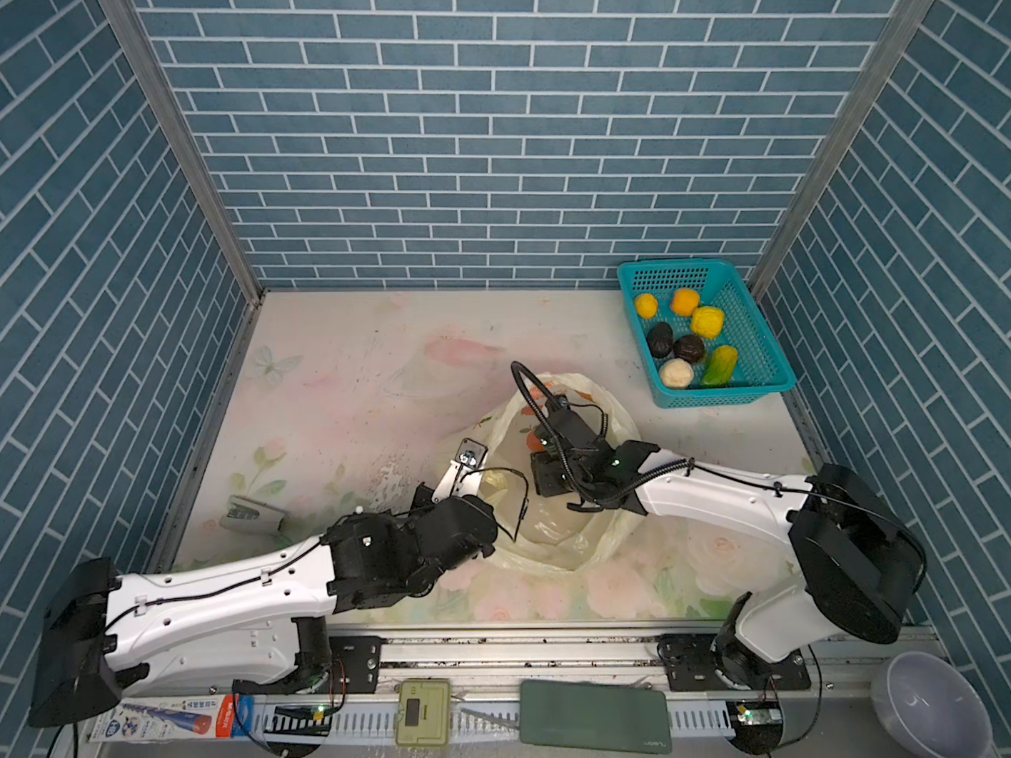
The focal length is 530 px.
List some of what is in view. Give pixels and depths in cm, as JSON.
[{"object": "grey round bowl", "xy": [926, 703], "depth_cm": 71.7}, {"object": "aluminium base rail", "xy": [483, 666], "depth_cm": 76.8}]
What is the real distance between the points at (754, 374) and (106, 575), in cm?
106.1
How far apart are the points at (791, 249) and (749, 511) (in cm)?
85.0
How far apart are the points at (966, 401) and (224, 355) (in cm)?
131.6
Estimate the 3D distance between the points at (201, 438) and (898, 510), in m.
1.254
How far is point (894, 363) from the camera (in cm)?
85.5
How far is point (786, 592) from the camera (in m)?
0.561
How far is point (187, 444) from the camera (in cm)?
100.8
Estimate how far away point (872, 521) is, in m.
0.466
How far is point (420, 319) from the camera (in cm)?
118.8
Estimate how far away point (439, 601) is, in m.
0.812
